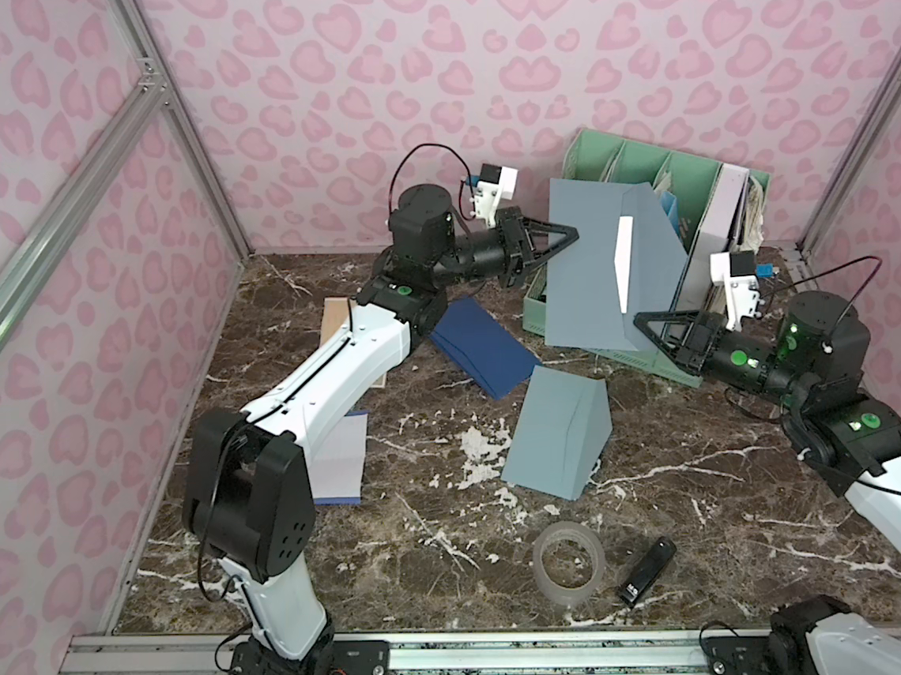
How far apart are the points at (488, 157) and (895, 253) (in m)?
0.735
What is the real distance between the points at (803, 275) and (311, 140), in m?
1.008
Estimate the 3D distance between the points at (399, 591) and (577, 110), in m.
0.821
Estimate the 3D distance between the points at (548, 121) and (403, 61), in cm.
27.1
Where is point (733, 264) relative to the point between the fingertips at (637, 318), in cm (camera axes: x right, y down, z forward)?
9.4, -6.1, -4.7
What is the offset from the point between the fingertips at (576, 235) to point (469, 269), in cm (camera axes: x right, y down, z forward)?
-13.0, 4.4, -4.6
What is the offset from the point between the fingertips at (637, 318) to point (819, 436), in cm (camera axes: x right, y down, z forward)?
12.4, 10.0, -16.6
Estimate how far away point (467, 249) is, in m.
0.677
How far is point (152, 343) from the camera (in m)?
0.974
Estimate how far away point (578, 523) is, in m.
0.874
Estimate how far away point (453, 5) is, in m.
0.909
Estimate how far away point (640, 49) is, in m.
0.961
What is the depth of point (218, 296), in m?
1.197
